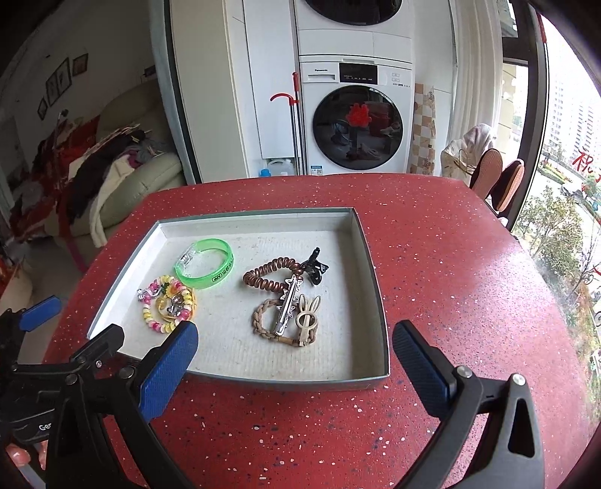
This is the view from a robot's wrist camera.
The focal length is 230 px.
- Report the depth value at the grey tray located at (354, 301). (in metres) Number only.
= 0.222
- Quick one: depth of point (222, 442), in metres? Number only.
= 0.131
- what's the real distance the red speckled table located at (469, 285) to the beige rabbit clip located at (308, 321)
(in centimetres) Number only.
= 20.0
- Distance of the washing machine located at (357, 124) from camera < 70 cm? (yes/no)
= No.
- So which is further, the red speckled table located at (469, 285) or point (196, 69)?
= point (196, 69)
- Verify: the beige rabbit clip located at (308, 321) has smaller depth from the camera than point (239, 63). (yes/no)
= Yes.
